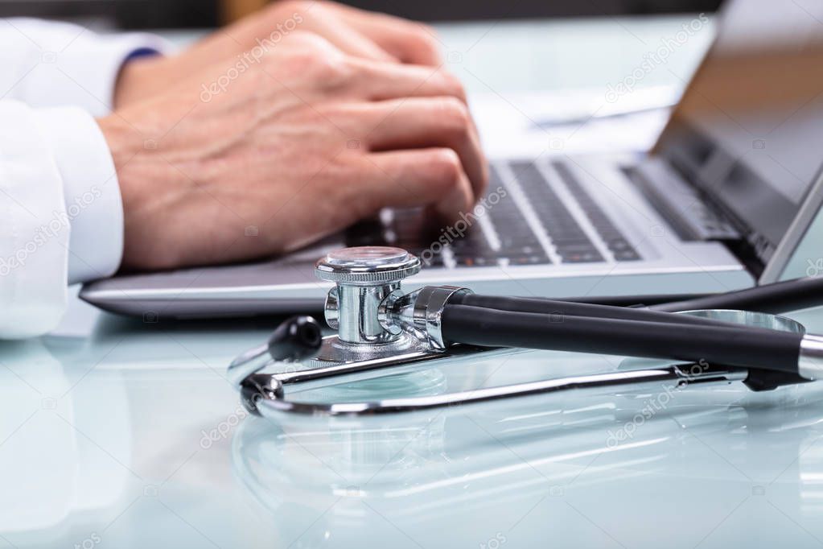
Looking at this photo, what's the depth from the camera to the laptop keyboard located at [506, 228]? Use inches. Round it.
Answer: about 22 inches
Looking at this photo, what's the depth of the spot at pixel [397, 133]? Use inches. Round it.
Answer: about 23 inches
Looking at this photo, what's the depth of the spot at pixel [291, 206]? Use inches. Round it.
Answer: about 21 inches
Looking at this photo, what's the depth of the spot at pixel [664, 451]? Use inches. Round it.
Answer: about 16 inches
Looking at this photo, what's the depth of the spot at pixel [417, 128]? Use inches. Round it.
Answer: about 23 inches
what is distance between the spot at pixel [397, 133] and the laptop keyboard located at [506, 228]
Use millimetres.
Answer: about 58 millimetres
